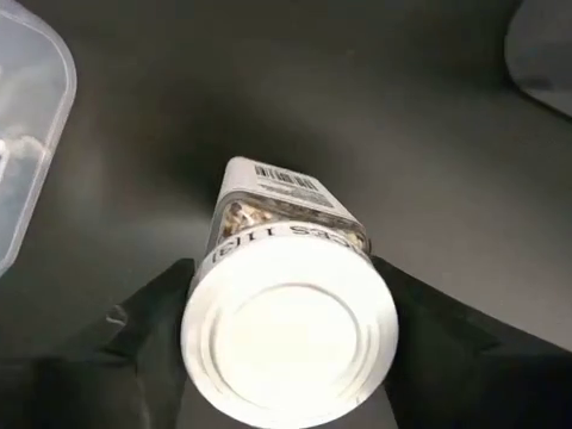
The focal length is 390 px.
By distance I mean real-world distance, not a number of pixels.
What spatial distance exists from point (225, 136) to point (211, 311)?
136 millimetres

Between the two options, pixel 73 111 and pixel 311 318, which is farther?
pixel 73 111

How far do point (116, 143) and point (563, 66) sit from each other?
0.749 ft

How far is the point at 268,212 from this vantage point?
3.92 inches

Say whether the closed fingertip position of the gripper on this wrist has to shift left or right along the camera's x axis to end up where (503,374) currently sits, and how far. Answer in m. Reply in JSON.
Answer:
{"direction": "right", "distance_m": 0.032}

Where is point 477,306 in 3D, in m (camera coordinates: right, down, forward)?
(0.115, 0.056, 0.244)

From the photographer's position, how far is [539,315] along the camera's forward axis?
251 mm

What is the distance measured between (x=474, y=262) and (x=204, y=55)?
193 millimetres

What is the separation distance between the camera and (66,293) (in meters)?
0.20

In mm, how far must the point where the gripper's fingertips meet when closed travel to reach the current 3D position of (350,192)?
115

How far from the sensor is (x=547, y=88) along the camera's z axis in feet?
0.67

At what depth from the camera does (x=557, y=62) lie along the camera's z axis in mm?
201

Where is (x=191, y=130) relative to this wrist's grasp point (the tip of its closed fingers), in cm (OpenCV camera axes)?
(-4.9, -6.1, 8.3)

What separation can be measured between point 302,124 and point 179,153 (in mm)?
66

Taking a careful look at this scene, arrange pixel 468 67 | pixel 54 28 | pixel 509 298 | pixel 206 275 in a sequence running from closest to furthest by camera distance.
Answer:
1. pixel 206 275
2. pixel 54 28
3. pixel 468 67
4. pixel 509 298

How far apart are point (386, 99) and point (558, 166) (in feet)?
0.35

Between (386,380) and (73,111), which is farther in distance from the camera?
(73,111)

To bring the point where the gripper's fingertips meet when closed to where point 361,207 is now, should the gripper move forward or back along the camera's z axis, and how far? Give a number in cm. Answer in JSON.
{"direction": "forward", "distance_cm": 10.8}

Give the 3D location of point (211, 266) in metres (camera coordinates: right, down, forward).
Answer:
(-0.015, 0.011, 0.077)

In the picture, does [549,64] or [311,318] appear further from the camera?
[549,64]

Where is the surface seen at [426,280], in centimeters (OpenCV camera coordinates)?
(8.2, 3.9, 23.4)

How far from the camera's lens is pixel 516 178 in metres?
0.23

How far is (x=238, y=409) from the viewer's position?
0.08 m

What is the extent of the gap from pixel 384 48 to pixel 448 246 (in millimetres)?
117

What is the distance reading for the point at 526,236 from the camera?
23.7cm

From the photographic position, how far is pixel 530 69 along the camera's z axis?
7.89 inches

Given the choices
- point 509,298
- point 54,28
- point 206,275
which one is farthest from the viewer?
point 509,298
